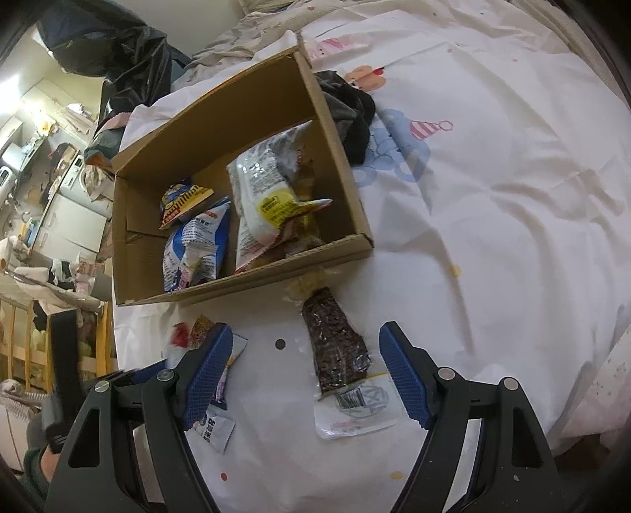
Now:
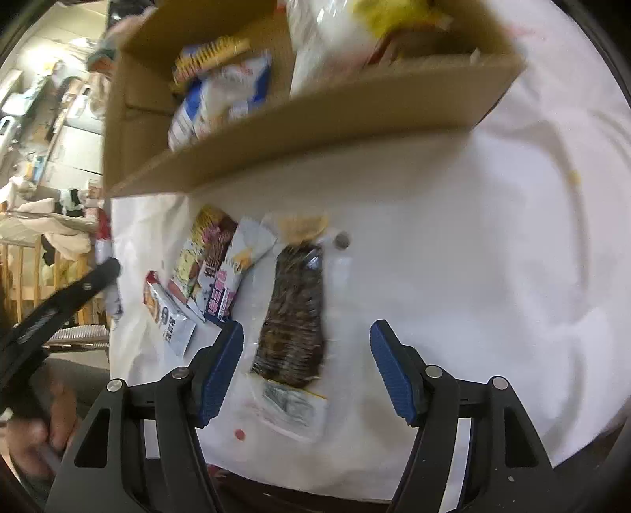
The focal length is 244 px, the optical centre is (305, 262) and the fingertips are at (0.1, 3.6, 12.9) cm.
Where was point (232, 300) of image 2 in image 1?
[223, 388]
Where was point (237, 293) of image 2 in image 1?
[226, 383]
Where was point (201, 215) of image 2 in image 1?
[197, 324]
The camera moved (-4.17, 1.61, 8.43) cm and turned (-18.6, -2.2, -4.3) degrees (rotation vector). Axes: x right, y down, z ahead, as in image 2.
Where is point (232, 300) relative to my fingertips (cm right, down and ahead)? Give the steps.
Same point in image 1: (223, 388)
Lens distortion: too large to triangulate
Depth by eye ≈ 17.8 cm
Right of the camera ≈ -5.6 cm
Down from the camera ≈ 2.9 cm
From the fingertips = (right, down, depth) − fingertips = (-5.6, 2.9, 17.8) − (0.1, 3.6, 12.9) = (-5.7, -0.7, 4.9) cm
Between the fingers? no
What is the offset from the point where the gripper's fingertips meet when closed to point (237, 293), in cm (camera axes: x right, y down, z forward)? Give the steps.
Same point in image 1: (226, 383)
Lens distortion: too large to triangulate
Depth by eye ≈ 18.2 cm
Right of the camera ≈ -5.3 cm
Down from the camera ≈ 2.4 cm
From the fingertips = (right, down, depth) − fingertips = (-5.3, 2.4, 18.2) − (0.1, 3.6, 12.9) = (-5.4, -1.2, 5.3) cm
Between the fingers? no
